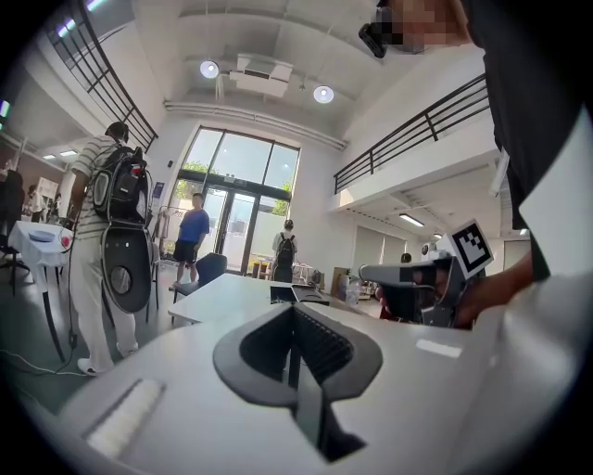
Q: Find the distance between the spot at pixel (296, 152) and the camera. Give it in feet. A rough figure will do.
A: 14 feet, roughly.
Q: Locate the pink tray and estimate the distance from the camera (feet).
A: I don't see a pink tray.
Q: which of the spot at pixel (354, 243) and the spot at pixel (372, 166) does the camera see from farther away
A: The spot at pixel (354, 243) is farther.
